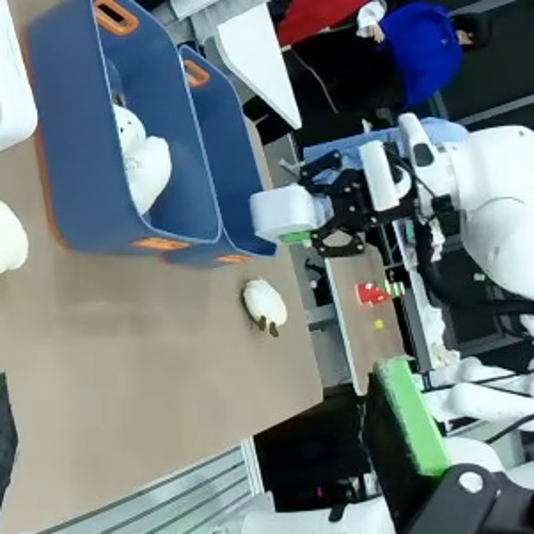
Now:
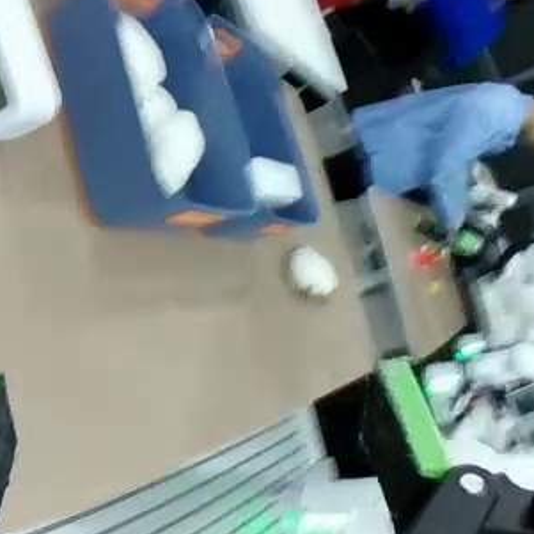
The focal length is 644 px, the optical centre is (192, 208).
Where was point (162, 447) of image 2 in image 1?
[122, 470]
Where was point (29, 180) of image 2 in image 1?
[3, 196]
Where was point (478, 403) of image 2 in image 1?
hidden
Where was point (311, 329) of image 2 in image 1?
[263, 359]
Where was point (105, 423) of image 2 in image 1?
[68, 443]
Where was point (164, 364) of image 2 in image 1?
[125, 387]
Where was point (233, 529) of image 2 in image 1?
out of view
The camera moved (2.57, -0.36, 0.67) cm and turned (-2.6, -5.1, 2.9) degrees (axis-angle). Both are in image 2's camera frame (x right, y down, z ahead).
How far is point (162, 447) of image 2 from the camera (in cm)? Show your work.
Same point in image 1: (122, 470)
Lens distortion: too large to triangulate
Depth by eye ≈ 58.0 cm
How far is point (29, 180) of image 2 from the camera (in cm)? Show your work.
Same point in image 1: (3, 196)
Lens distortion: too large to triangulate
Depth by eye ≈ 55.1 cm
